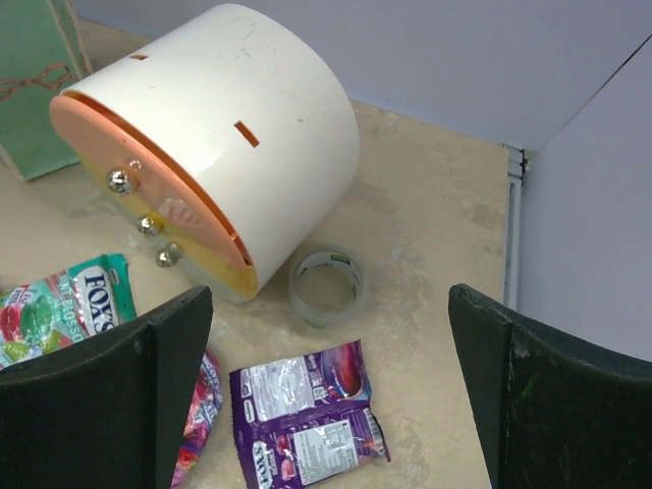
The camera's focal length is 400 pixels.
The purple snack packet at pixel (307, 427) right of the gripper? No.
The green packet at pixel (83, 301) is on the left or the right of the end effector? Left.
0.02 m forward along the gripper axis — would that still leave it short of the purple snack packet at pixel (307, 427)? Yes.
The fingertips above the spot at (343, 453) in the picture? Yes.
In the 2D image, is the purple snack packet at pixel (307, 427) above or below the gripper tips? Below.
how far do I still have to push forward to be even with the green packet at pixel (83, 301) 0.145 m.
